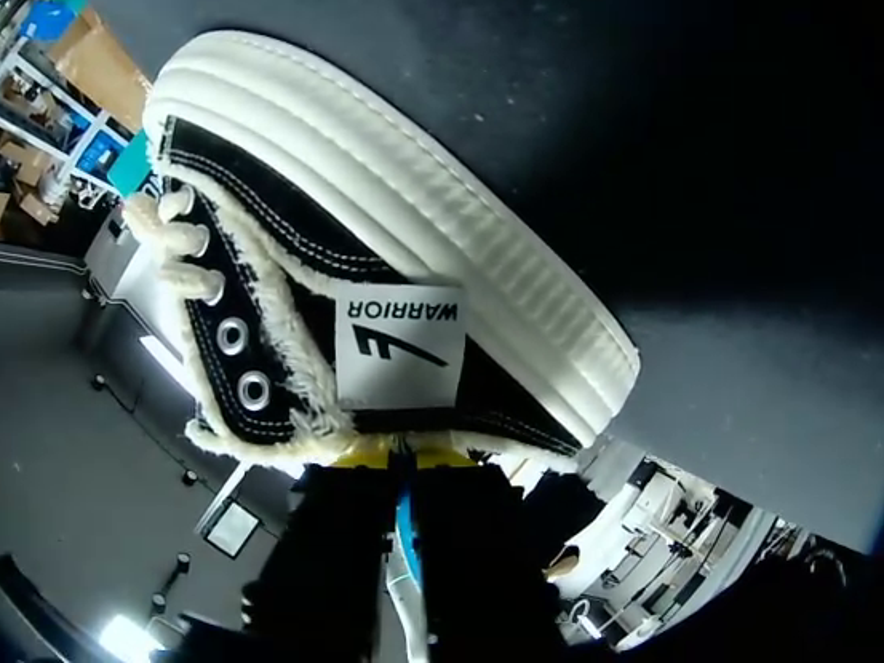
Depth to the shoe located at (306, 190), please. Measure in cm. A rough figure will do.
9 centimeters
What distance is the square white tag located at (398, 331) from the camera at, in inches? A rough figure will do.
4 inches
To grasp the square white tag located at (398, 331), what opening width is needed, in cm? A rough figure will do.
4 centimeters
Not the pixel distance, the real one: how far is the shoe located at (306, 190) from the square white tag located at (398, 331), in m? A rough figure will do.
0.05 meters
